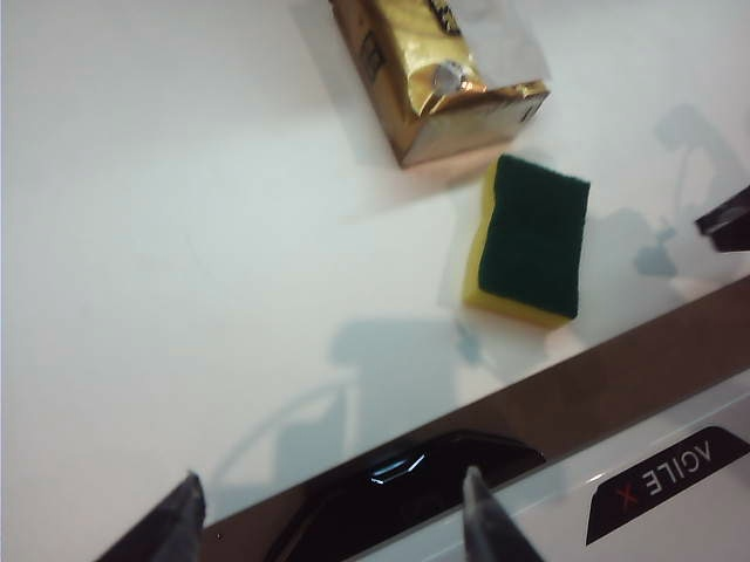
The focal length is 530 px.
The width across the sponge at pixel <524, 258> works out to 6.9 centimetres.
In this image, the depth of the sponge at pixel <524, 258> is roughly 34.7 centimetres.
